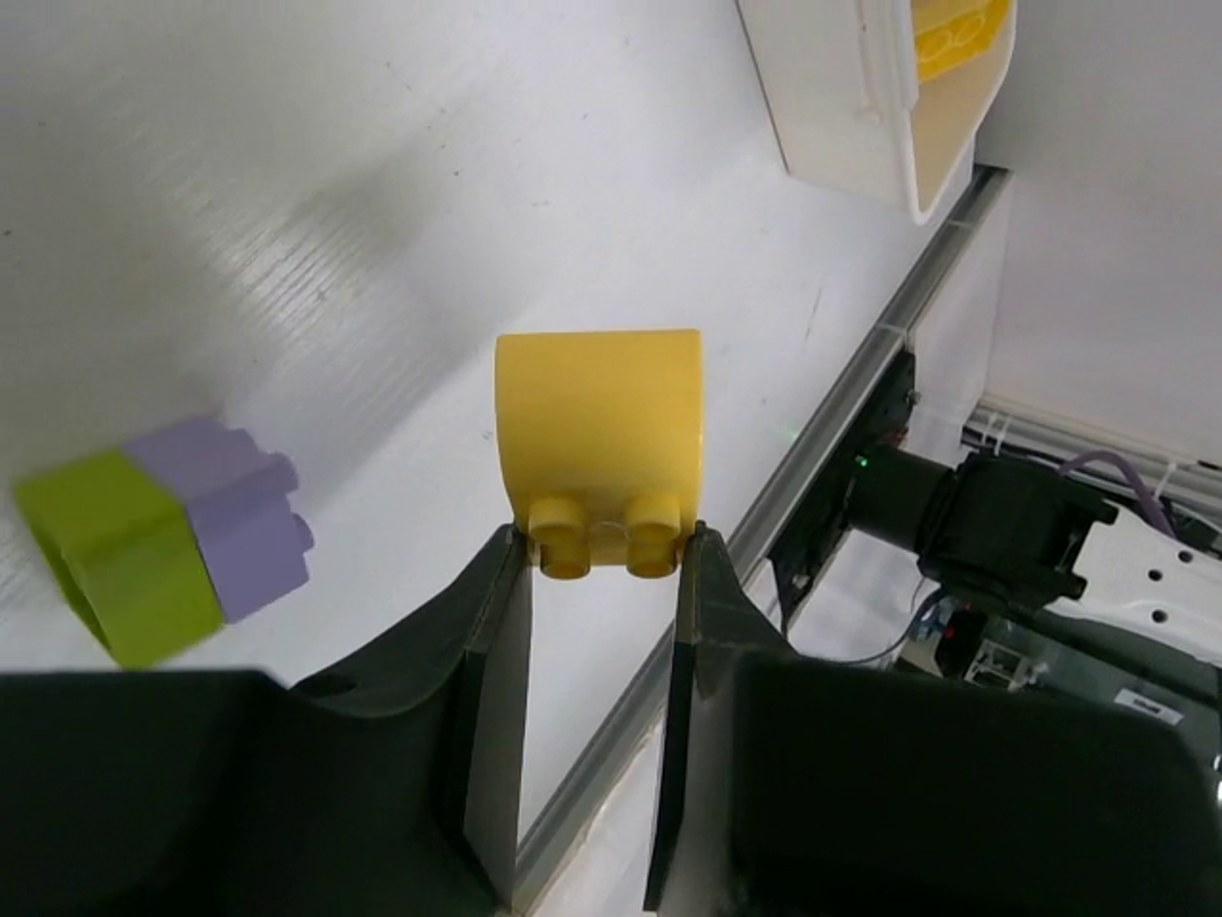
Distance, the purple brick at (231, 486) to the lime green lego at (117, 535)?
21 mm
In the real world, how long is the lime green lego at (117, 535)?
A) 24 mm
B) 42 mm
B) 42 mm
